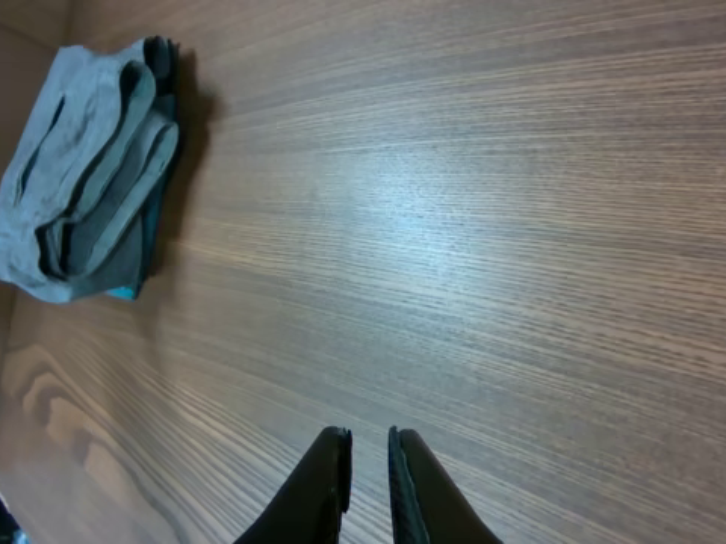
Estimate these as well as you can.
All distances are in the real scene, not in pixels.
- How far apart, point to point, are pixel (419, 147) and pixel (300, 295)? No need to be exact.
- 6 inches
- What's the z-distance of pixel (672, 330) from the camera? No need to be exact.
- 9 inches
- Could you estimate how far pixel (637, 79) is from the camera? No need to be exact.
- 10 inches
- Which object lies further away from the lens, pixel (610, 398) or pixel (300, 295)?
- Pixel (300, 295)
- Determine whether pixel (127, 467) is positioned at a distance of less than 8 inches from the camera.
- No
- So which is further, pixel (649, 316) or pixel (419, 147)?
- Pixel (419, 147)
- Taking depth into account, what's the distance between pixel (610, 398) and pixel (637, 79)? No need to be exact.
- 6 inches
